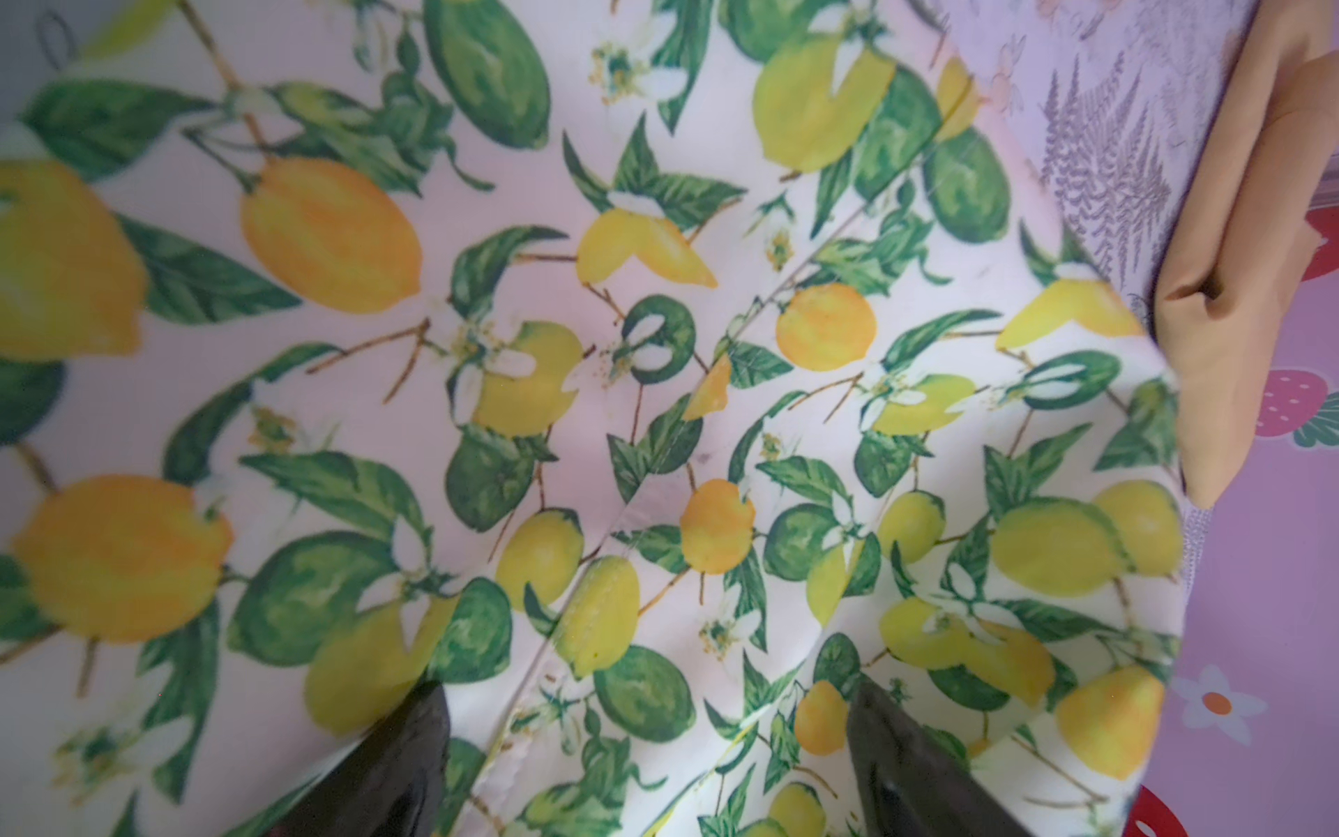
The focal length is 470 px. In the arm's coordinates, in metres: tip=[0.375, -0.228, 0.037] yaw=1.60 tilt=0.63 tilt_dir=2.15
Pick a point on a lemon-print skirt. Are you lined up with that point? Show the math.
Lemon-print skirt: at (579, 361)
Where the gripper would land, going straight down: (618, 656)
Gap right in the image ≈ -0.006 m
Gap up in the image ≈ 0.063 m
Image right, in the arm's axes = (cos(yaw), sin(yaw)) = (cos(1.60), sin(1.60)) = (-0.029, 1.000)
Image up, in the arm's axes = (-sin(yaw), cos(yaw)) = (-1.000, -0.029)
Move = gap right * image right + gap up * image up = -0.006 * (-0.029, 1.000) + 0.063 * (-1.000, -0.029) = (-0.063, -0.008) m
New position = tip + move = (0.375, -0.228) + (-0.063, -0.008) = (0.312, -0.236) m
Distance to move = sqrt((-0.063)^2 + (-0.008)^2) = 0.064 m
Lined up (within 0.02 m)? 0.064 >= 0.02, so no
